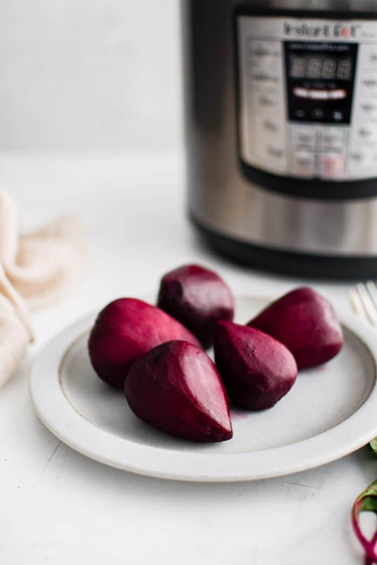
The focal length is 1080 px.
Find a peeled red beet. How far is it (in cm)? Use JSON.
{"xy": [130, 337], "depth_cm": 73.6}
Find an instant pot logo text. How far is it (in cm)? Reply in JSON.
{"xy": [321, 30], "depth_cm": 86.2}
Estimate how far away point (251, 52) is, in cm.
90.6
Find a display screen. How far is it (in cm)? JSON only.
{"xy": [320, 80], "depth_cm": 88.1}
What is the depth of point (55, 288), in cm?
95.2
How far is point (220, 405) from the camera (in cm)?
69.2
